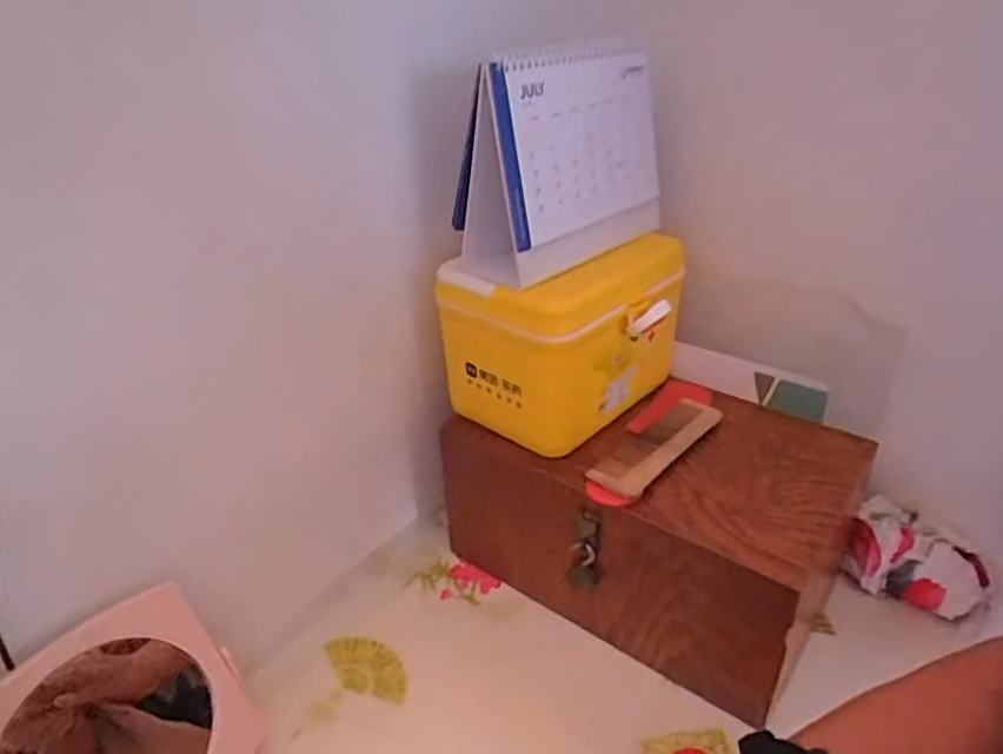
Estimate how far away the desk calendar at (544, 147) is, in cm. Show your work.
Endpoints: (552, 46), (552, 277)
Physical size ≈ 20.5 cm
Apparent size = 277 − 46 = 231 px
Focal length ≈ 680 px
Depth = focal length × physical size ÷ apparent size = 680 × 20.5 ÷ 231 = 60.3 cm
